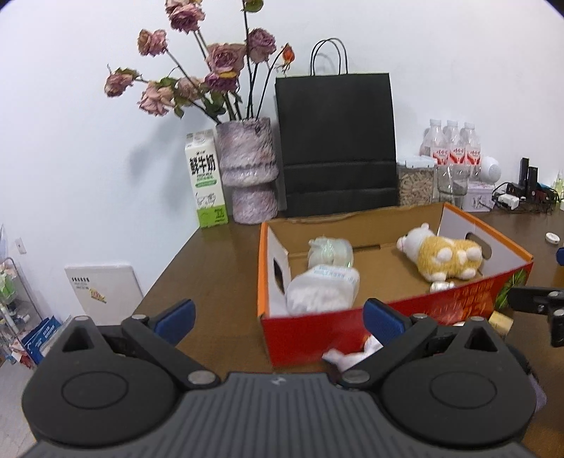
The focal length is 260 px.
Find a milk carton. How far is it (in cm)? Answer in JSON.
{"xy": [206, 180], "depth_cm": 59.0}
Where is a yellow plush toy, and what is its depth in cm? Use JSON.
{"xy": [441, 259], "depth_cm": 29.0}
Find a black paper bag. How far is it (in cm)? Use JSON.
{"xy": [338, 144], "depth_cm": 52.7}
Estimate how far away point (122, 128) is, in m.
0.638
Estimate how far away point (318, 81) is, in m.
0.481
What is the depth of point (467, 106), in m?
0.540
